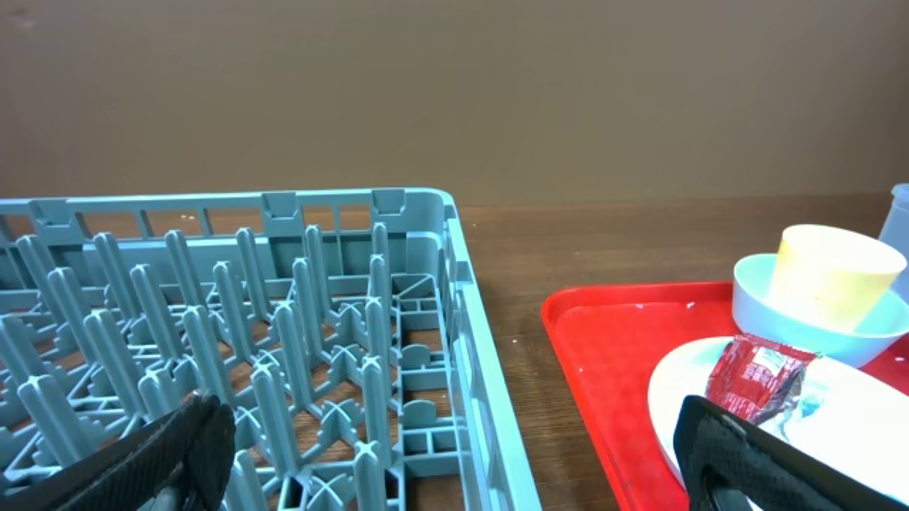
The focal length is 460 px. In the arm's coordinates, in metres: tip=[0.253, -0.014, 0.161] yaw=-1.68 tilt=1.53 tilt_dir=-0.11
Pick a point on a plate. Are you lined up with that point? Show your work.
Plate: pixel (850, 435)
Going straight down, the gripper lands: below the image
Offset right in the image ≈ 0.262 m
Offset up in the image ≈ 0.138 m
Image right, in the arm's axes = (cos(yaw), sin(yaw)) = (cos(-1.68), sin(-1.68)) = (-0.109, -0.994)
Image up, in the arm's axes = (-sin(yaw), cos(yaw)) = (0.994, -0.109)
Move = offset right × image right + offset up × image up = 0.262 × (-0.109, -0.994) + 0.138 × (0.994, -0.109) = (0.109, -0.275) m
Goal = tip + move = (0.253, -0.014) + (0.109, -0.275) = (0.362, -0.289) m
Length of the move = √(0.109² + (-0.275)²) = 0.296 m
Lined up (within 0.02 m)? 0.296 ≥ 0.02, so no
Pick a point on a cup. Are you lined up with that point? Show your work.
Cup: pixel (838, 268)
Going straight down, the gripper lands: below the image
Offset right in the image ≈ 0.274 m
Offset up in the image ≈ 0.213 m
Image right, in the arm's axes = (cos(yaw), sin(yaw)) = (cos(-1.68), sin(-1.68)) = (-0.109, -0.994)
Image up, in the arm's axes = (-sin(yaw), cos(yaw)) = (0.994, -0.109)
Move = offset right × image right + offset up × image up = 0.274 × (-0.109, -0.994) + 0.213 × (0.994, -0.109) = (0.182, -0.296) m
Goal = tip + move = (0.253, -0.014) + (0.182, -0.296) = (0.435, -0.310) m
Length of the move = √(0.182² + (-0.296)²) = 0.347 m
Lined up (within 0.02 m)? 0.347 ≥ 0.02, so no
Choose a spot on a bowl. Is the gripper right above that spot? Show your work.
Bowl: pixel (850, 347)
Going straight down, the gripper lands: below the image
Offset right in the image ≈ 0.287 m
Offset up in the image ≈ 0.189 m
Image right, in the arm's axes = (cos(yaw), sin(yaw)) = (cos(-1.68), sin(-1.68)) = (-0.109, -0.994)
Image up, in the arm's axes = (-sin(yaw), cos(yaw)) = (0.994, -0.109)
Move = offset right × image right + offset up × image up = 0.287 × (-0.109, -0.994) + 0.189 × (0.994, -0.109) = (0.157, -0.306) m
Goal = tip + move = (0.253, -0.014) + (0.157, -0.306) = (0.410, -0.320) m
Length of the move = √(0.157² + (-0.306)²) = 0.344 m
Lined up (within 0.02 m)? 0.344 ≥ 0.02, so no
